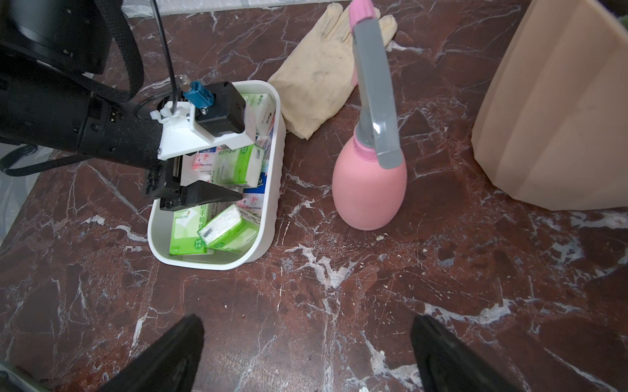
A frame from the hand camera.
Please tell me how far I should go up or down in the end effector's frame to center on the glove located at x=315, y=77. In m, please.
up: 0.09 m
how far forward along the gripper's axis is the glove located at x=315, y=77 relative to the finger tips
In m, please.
0.35 m
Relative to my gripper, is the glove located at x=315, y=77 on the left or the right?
right
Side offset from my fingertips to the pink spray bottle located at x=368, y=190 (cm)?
right: 5 cm
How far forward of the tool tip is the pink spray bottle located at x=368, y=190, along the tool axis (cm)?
12 cm
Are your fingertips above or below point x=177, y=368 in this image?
above
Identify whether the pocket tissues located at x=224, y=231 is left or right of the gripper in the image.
left
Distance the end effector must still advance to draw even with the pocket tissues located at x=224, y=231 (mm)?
142 mm
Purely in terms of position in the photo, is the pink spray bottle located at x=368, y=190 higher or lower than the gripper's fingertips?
higher
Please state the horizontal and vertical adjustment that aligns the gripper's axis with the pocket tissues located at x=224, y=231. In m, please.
left: 0.09 m, down: 0.05 m
